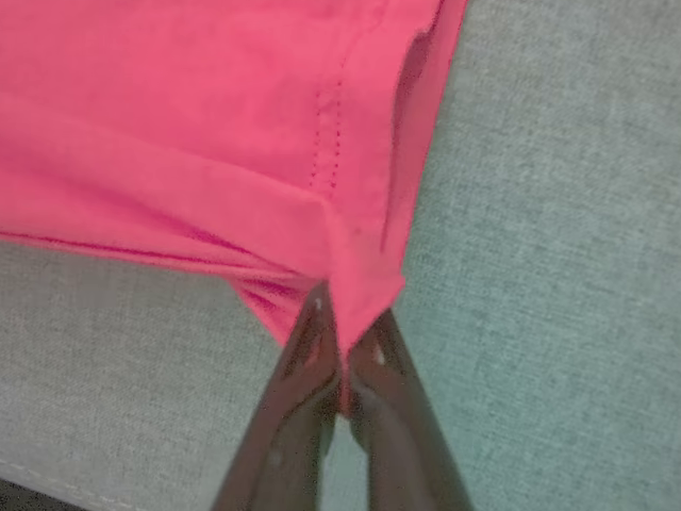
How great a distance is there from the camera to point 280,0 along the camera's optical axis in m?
0.135

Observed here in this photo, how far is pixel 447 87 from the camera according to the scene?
13.5cm

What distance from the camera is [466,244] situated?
0.138 m

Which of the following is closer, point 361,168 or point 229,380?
point 361,168

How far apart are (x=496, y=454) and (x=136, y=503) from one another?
4.30 inches

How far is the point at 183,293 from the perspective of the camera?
147 mm

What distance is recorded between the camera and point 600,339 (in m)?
0.136

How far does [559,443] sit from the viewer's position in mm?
141

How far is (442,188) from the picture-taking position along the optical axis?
13.7 centimetres

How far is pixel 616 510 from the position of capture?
0.141 metres

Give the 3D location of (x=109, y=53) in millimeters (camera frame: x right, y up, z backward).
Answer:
(-62, 54, -139)

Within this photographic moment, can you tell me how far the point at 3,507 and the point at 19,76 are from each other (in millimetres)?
140

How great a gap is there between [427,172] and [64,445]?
0.137 metres

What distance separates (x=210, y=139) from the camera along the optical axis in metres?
0.134

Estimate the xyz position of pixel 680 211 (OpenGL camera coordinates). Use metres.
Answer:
(0.086, 0.011, -0.132)

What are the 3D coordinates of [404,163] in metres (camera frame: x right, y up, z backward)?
(0.016, 0.023, -0.133)

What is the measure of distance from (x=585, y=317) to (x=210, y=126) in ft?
0.357

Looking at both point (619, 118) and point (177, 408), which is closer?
point (619, 118)

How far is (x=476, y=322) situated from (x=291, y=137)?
6.8 centimetres

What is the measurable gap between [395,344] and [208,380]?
85 mm
